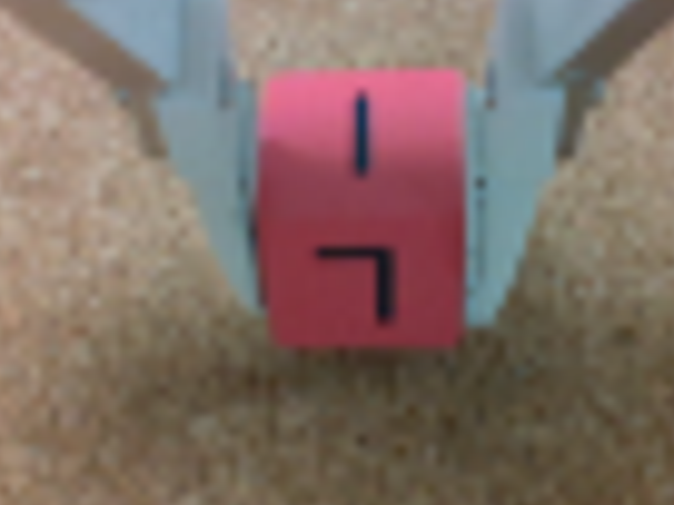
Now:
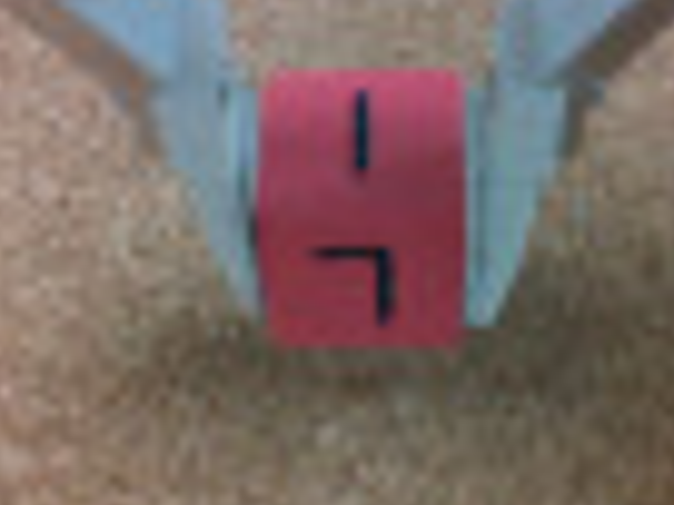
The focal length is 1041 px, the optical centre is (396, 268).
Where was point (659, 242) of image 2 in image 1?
[643, 303]
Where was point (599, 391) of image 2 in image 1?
[506, 445]
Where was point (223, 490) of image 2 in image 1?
[72, 443]
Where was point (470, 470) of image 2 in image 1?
[330, 492]
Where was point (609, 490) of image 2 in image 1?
out of view
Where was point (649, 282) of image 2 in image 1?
[613, 343]
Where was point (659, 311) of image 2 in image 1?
[611, 377]
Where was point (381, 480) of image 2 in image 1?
[233, 477]
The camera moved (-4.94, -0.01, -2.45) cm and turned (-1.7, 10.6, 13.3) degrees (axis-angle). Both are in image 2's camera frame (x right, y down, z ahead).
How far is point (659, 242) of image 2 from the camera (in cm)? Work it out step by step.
Same point in image 1: (643, 303)
Lens distortion: small
Corrected for the turn = (643, 303) rotated by (1.7, -10.6, -13.3) degrees = (445, 237)
Disparity in x = 445 - 659 = -214 px
Pixels from centre = 445 - 396 = 49 px
Depth = (focal length · move right - pixels from centre · move ahead) / disparity = (1041 · (-4.94) - 49 · (-2.45)) / (-214) = (-5142.54 - (-120.05)) / (-214) = -5022.49 / (-214) = 23.5 cm
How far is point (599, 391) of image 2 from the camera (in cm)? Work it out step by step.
Same point in image 1: (506, 445)
Lens distortion: small
Corrected for the turn = (506, 445) rotated by (1.7, -10.6, -13.3) degrees = (348, 405)
Disparity in x = 348 - 599 = -251 px
Pixels from centre = 348 - 396 = -48 px
Depth = (focal length · move right - pixels from centre · move ahead) / disparity = (1041 · (-4.94) - (-48) · (-2.45)) / (-251) = (-5142.54 - 117.6) / (-251) = -5260.14 / (-251) = 21.0 cm
